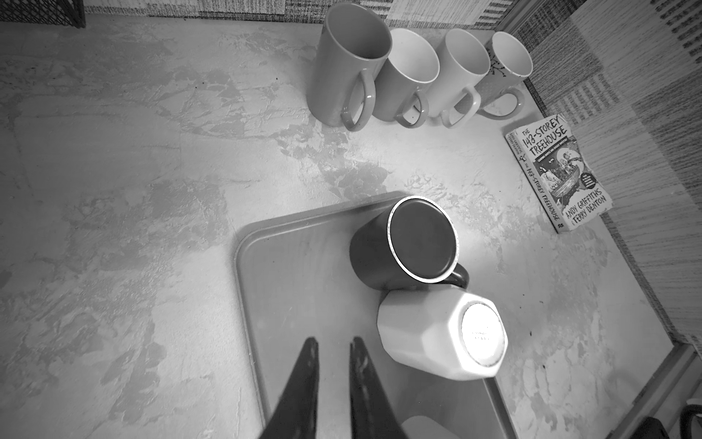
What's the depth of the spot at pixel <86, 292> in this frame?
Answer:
Around 226 millimeters.
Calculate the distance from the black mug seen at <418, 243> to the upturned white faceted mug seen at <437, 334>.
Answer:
Around 74 millimeters.
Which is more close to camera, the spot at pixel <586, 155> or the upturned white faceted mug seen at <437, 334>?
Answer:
The upturned white faceted mug seen at <437, 334>.
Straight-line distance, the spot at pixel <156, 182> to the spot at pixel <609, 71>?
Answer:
Around 804 millimeters.
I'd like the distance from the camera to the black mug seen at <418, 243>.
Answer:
Around 232 millimeters.
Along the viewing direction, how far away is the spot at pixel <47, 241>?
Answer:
Around 228 millimeters.
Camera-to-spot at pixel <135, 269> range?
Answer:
Around 242 millimeters.
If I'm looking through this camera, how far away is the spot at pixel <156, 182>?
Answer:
Around 271 millimeters.
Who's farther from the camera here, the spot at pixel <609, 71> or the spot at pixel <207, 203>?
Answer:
The spot at pixel <609, 71>.
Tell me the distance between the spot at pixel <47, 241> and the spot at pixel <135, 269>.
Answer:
Around 78 millimeters.
